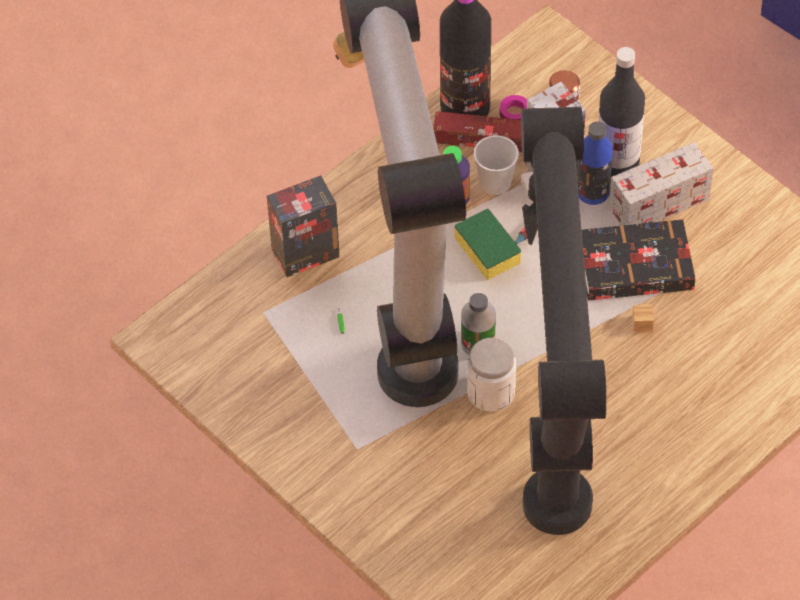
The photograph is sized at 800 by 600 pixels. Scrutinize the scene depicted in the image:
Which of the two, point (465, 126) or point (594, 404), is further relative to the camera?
point (465, 126)

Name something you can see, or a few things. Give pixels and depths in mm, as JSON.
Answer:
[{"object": "box", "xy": [474, 129], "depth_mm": 4860}, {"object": "sponge", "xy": [487, 244], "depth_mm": 4721}]

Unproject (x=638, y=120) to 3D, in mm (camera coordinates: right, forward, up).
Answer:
(400, 4713, 301)

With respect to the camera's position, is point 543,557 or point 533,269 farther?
point 533,269

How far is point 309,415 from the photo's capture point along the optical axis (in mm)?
4583

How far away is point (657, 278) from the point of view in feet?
15.364

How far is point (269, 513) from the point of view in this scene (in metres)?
5.420

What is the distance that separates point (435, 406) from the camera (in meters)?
4.588

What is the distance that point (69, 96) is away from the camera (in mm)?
6006

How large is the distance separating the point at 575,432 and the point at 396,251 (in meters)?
0.394

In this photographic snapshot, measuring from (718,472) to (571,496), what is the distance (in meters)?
0.266

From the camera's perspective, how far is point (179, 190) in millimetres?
5860

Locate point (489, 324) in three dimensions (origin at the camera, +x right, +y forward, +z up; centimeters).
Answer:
(14.6, 457.1, -4.0)

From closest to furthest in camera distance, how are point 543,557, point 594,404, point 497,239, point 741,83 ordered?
point 594,404
point 543,557
point 497,239
point 741,83

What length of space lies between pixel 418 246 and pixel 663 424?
2.033 feet

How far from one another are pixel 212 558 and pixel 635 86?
1330mm

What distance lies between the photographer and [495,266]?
4705 millimetres

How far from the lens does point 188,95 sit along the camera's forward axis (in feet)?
19.691
